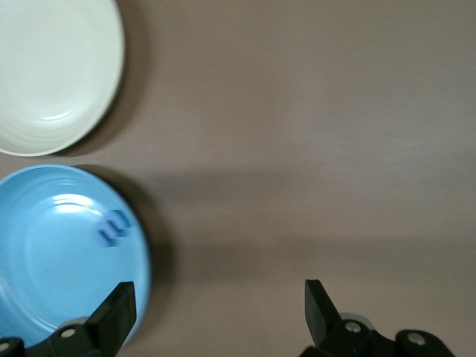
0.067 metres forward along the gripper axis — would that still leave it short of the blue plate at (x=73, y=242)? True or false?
True.
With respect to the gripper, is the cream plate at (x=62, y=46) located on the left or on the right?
left
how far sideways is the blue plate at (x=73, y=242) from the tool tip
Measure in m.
That's 0.156 metres left.
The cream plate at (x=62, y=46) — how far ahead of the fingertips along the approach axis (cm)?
Something like 14.2 centimetres.
